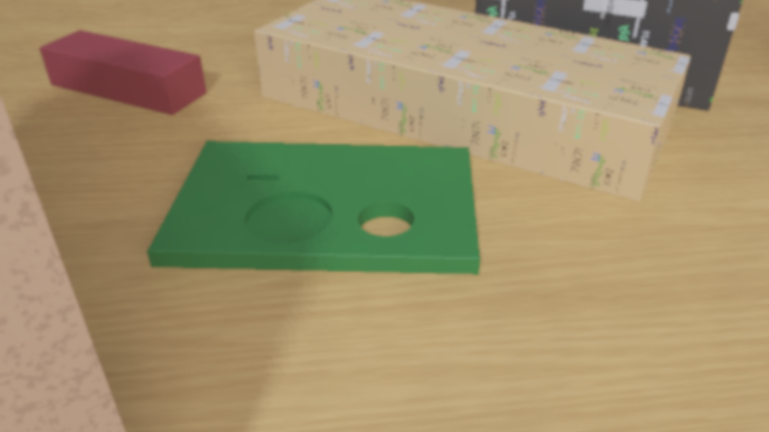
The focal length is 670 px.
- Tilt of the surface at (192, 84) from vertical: 0°
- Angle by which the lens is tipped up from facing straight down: 53°
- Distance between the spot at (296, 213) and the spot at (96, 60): 19.2 cm
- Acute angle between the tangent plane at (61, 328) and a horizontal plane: 90°
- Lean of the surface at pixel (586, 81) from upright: 90°
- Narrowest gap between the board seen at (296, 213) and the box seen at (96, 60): 5.6 cm
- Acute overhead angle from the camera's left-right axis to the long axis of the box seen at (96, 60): 25°
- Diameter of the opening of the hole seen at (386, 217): 2.7 cm
